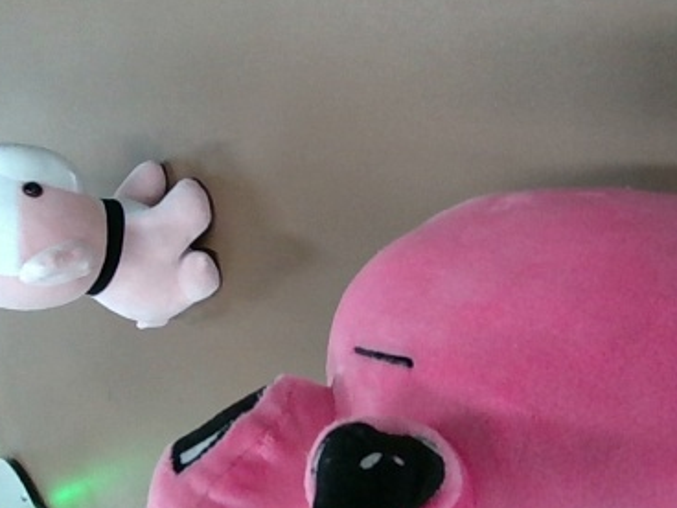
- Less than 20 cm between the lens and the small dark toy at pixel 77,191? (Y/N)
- There isn't a small dark toy in this view.
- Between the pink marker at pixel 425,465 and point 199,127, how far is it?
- I don't see any pink marker in this image.
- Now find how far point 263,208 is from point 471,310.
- Going straight from point 471,310 to point 263,208 covers 33.3 cm.
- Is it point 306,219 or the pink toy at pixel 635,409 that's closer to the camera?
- Of point 306,219 and the pink toy at pixel 635,409, the camera is closer to the pink toy at pixel 635,409.
